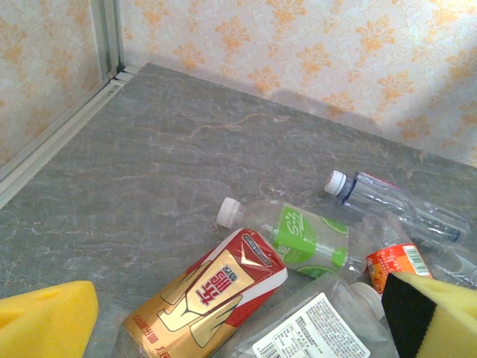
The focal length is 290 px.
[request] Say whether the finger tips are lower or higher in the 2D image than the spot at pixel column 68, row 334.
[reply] higher
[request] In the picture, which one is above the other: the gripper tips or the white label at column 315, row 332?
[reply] the gripper tips
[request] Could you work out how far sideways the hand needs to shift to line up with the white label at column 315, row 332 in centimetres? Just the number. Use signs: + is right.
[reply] 6.5
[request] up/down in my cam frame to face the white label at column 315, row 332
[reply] down
